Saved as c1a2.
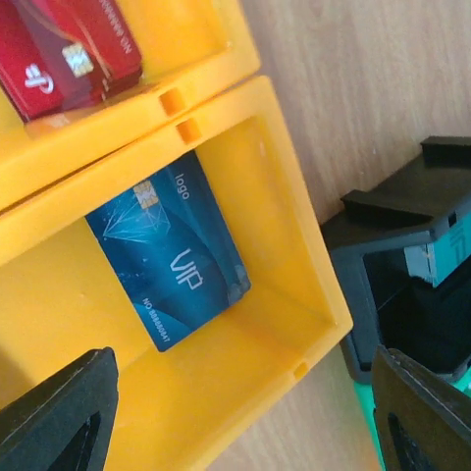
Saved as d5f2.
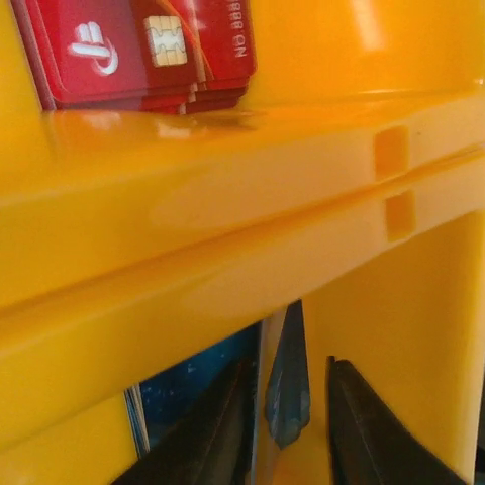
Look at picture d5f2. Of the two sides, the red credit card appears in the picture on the left.
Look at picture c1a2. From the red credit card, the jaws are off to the right as seen in the photo.
